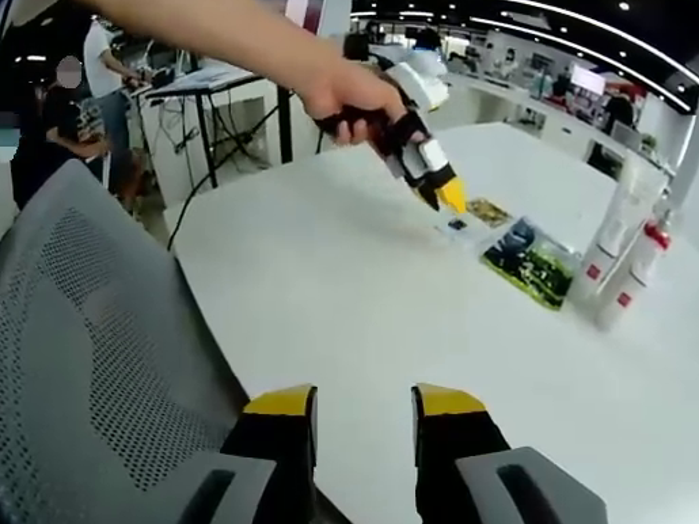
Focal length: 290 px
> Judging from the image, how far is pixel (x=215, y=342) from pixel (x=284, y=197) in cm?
23.8 cm.
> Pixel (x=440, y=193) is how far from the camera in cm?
29.9 cm.
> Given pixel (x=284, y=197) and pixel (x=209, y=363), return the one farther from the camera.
Pixel (x=284, y=197).
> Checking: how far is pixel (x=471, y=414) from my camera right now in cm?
8.0 cm.
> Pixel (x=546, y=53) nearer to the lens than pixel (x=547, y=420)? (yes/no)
No.
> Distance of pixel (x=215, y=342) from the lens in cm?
23.5 cm.
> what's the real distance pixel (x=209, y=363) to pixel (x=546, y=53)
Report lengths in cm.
607.8 cm.
